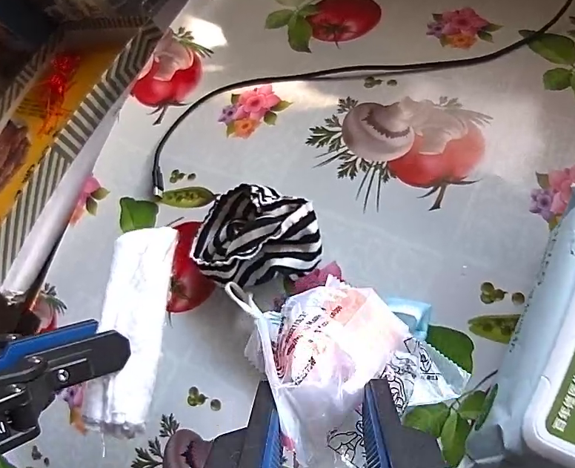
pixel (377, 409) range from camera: 102 millimetres
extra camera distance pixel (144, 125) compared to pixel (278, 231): 130 millimetres
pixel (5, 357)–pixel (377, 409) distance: 168 millimetres
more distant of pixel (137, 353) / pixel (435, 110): pixel (435, 110)
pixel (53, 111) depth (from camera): 492 millimetres
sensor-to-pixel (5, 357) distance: 174 millimetres
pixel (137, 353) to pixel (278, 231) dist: 99 millimetres
